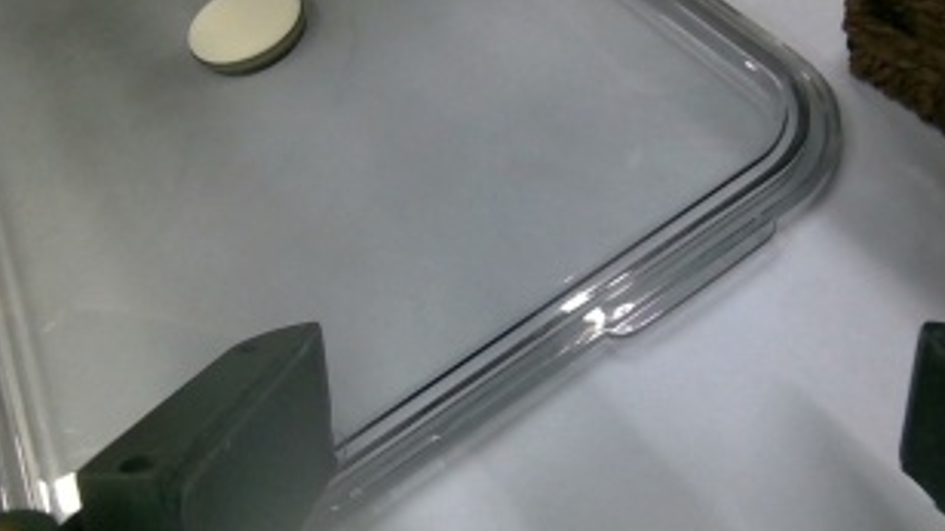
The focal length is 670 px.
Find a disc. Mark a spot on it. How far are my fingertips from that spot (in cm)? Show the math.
Where the fingertips would meet: at (609, 347), depth ≈ 11.2 cm
Disc: at (246, 26), depth ≈ 19.5 cm
Forward = object depth - fingertip depth = 19.5 - 11.2 = 8.3 cm
Right of the fingertips ≈ -10.0 cm
Down from the fingertips ≈ -9.0 cm
Total distance = sqrt(forward^2 + right^2 + down^2) = sqrt(8.3^2 + (-10.0)^2 + (-9.0)^2) = 15.8 cm
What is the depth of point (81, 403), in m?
0.15
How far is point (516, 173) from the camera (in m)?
0.16
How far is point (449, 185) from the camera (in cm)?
16.0
